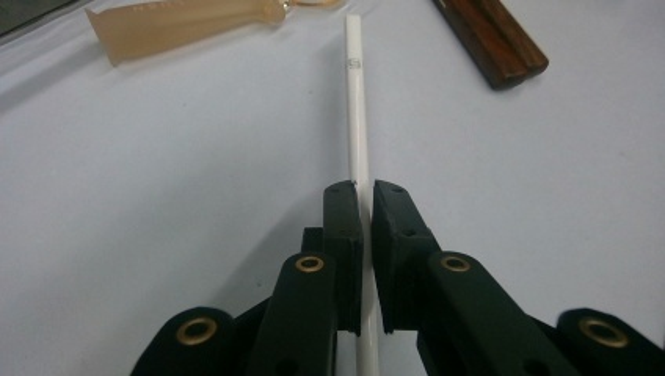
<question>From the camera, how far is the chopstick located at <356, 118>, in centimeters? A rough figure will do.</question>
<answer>13</answer>
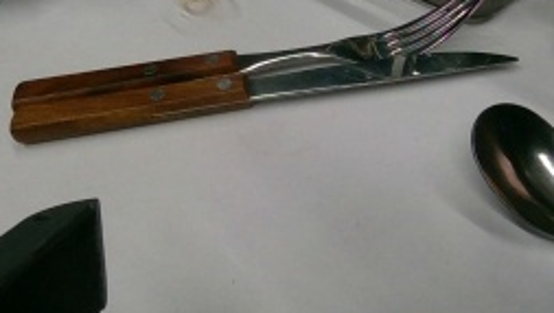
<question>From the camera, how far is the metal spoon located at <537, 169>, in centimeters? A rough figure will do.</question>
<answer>14</answer>
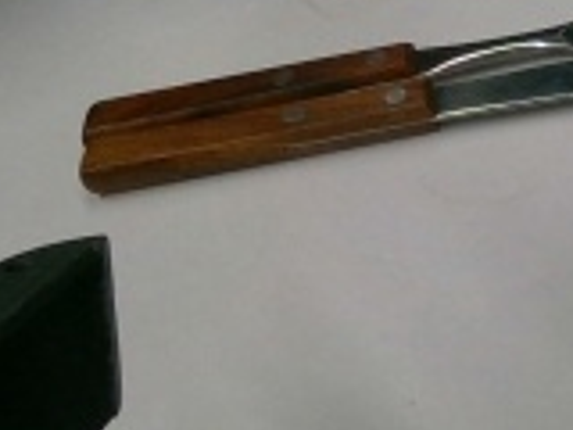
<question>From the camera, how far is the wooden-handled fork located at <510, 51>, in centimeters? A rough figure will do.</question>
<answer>20</answer>
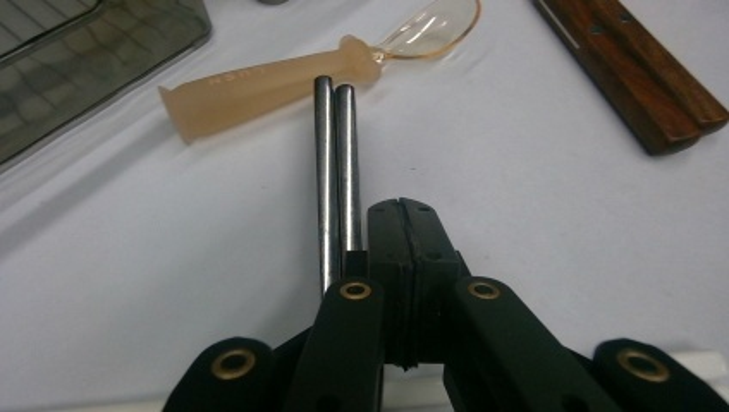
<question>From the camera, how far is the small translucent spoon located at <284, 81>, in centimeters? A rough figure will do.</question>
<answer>14</answer>
